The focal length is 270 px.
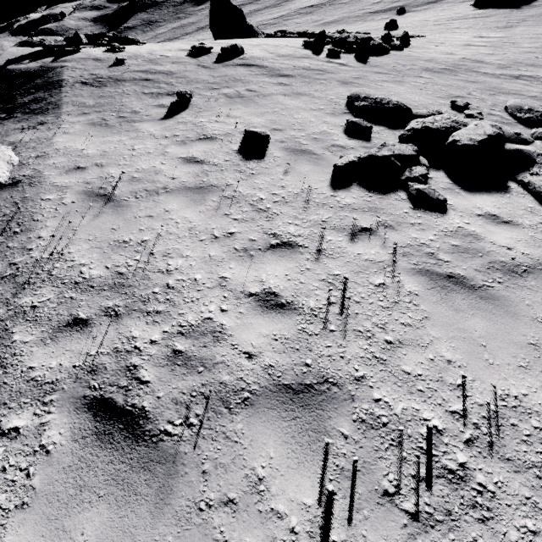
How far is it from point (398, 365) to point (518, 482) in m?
1.26

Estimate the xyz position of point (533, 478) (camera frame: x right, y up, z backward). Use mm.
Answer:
(2295, -1815, -2365)

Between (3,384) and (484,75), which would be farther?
(484,75)

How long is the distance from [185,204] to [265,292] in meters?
2.47

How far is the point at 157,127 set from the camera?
23.9 feet

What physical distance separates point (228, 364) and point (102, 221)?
11.2 feet

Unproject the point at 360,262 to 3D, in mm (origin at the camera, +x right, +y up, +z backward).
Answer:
(1299, 117, -3939)

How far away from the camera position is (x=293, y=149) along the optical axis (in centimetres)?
623

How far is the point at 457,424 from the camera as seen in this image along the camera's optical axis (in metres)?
2.61

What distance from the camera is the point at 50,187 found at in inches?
207

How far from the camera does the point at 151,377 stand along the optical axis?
9.29 feet

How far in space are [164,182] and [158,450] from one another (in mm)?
4608

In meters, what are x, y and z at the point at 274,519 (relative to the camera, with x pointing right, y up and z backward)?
(0.03, -1.97, -2.15)

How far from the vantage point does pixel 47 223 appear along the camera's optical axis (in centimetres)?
451

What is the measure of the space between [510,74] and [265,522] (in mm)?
16590

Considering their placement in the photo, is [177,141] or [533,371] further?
[177,141]

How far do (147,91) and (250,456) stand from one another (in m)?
11.3

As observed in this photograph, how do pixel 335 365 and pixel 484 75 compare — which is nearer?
pixel 335 365

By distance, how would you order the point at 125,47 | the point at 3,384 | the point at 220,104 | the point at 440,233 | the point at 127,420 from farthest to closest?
the point at 125,47 → the point at 220,104 → the point at 440,233 → the point at 3,384 → the point at 127,420

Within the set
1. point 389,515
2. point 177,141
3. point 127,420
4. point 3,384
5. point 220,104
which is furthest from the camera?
point 220,104

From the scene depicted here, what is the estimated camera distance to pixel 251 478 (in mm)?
2305

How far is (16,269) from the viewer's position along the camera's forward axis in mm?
3887

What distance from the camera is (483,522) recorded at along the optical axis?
85.7 inches
